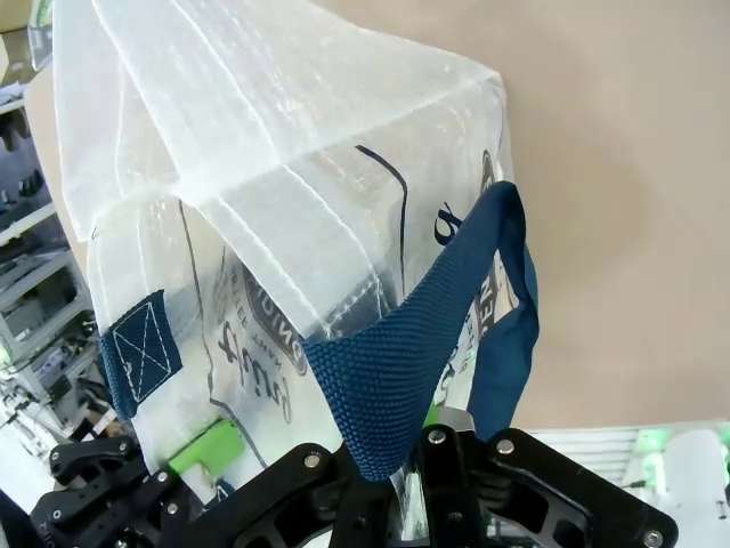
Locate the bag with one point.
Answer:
(262,172)

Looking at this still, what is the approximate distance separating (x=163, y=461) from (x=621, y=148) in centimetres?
38.7

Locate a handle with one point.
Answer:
(445,331)

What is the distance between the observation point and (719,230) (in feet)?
0.945

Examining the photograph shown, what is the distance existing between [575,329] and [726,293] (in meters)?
0.177

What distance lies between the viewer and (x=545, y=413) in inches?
17.61

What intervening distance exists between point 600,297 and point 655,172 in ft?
0.433

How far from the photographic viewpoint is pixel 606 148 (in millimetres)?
297

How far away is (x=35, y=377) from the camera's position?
3.872ft

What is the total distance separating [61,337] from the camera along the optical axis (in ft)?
4.175

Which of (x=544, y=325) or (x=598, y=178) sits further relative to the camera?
(x=544, y=325)

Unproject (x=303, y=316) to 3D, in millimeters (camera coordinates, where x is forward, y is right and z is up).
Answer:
(87, -13, -7)

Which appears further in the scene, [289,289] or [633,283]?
[633,283]

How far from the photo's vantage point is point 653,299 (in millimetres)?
343

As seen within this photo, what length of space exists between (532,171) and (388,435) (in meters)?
0.303

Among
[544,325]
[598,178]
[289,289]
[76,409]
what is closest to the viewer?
[289,289]

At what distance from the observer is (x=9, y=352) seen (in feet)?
3.318

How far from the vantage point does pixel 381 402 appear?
0.293 ft

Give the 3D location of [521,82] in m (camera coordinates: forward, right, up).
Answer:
(0.294, 0.126, 0.161)
